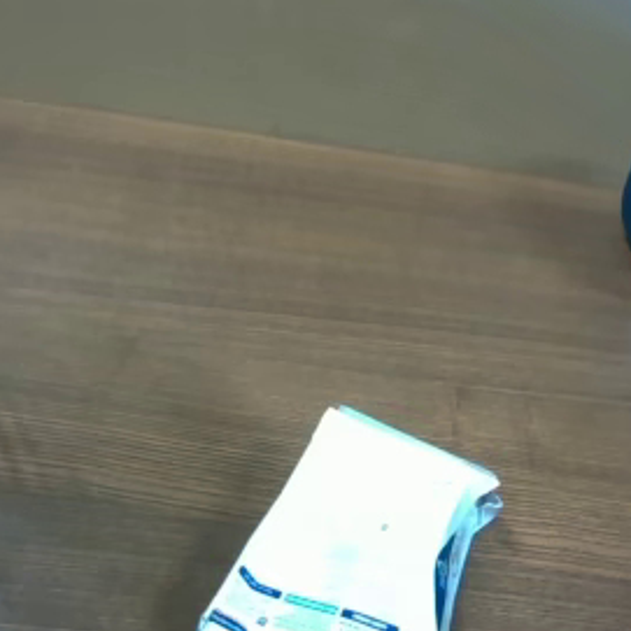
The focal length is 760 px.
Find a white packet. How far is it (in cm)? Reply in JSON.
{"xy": [334, 601], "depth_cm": 25.1}
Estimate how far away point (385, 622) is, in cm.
24.6
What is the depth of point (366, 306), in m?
0.44
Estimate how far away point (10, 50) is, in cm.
60.5
